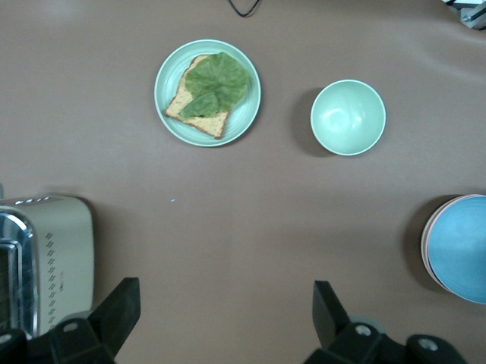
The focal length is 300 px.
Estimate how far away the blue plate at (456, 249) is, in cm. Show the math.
Actual span: about 17.7 cm
Edge pixels: (456, 202), (456, 294)
Span in the image = 294 - 202 = 92 px
Distance from the camera = focal length * actual span / span in the image = 300 * 17.7 / 92 = 57.7 cm
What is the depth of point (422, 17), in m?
0.567
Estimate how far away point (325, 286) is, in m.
0.139
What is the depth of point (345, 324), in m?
0.113
